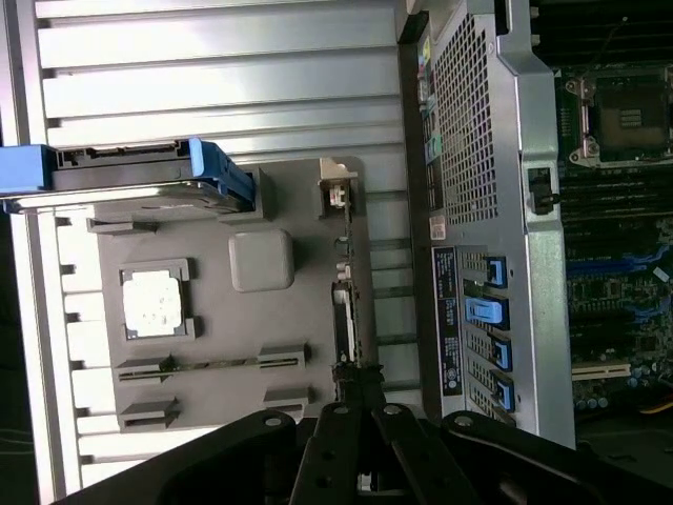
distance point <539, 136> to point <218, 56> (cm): 27
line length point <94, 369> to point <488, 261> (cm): 32
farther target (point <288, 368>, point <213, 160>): point <288, 368>
